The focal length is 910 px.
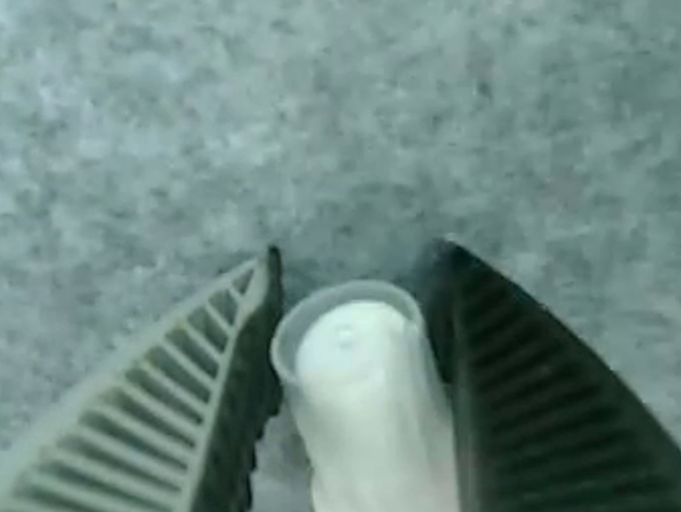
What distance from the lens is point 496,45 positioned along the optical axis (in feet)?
0.368

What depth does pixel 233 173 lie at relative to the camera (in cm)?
11.8

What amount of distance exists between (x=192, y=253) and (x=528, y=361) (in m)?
0.046

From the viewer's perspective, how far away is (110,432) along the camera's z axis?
0.321ft

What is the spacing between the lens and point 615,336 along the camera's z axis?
5.12 inches

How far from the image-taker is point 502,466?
92 millimetres

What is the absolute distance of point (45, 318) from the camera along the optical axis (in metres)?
0.125

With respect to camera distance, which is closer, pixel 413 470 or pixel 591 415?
pixel 591 415

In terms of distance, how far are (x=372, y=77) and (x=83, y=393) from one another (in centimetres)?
5.0

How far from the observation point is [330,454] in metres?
0.121

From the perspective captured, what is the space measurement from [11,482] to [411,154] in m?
0.060

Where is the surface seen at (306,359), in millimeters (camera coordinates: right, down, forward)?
(-4, 13, 117)

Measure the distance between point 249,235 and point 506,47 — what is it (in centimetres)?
4.2

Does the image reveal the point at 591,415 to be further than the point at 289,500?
No

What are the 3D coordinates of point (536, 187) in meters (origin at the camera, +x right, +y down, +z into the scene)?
(0.026, -0.009, 0.120)

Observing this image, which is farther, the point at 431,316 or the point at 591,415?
the point at 431,316

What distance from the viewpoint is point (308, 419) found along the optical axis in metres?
0.120

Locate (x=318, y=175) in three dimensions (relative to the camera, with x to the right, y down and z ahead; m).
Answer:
(-0.003, -0.011, 0.118)

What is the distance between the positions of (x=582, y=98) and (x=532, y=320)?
0.030 meters

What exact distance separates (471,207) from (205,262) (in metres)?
0.036

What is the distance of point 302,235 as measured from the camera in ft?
0.400
